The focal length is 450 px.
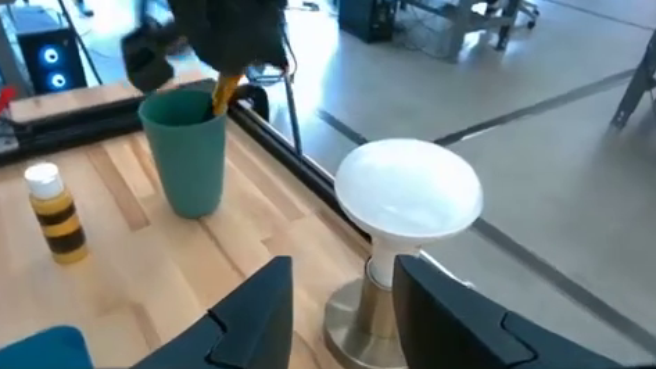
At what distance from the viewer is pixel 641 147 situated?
2480 mm

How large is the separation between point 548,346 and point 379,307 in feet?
0.946

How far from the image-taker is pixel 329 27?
12.774ft

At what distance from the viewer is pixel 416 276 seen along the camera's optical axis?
3.62 inches

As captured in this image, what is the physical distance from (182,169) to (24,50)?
81.96 inches

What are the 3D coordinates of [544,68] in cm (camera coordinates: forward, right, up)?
(334.4, 156.1, 83.5)

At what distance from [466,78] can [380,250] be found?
10.122 feet

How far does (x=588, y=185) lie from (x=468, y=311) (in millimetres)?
2413

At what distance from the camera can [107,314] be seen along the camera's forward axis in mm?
384

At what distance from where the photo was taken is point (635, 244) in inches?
72.01

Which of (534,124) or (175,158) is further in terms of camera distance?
(534,124)

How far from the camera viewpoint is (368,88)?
9.616ft

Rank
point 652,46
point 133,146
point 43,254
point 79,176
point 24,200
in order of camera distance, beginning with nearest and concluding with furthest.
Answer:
point 43,254
point 24,200
point 79,176
point 133,146
point 652,46

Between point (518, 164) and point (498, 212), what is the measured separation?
1.481 feet

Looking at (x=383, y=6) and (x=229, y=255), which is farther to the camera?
(x=383, y=6)

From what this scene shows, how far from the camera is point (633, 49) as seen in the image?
3.745 metres

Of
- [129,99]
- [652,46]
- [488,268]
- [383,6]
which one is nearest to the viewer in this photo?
[129,99]

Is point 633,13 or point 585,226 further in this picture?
point 633,13

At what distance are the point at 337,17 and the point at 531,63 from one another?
1.605 m

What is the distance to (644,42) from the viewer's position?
3865mm

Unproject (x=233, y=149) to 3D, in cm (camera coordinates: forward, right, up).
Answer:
(62.0, -13.1, 4.8)

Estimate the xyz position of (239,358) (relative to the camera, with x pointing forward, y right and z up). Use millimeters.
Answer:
(59, -12, -23)

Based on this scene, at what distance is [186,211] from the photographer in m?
0.490
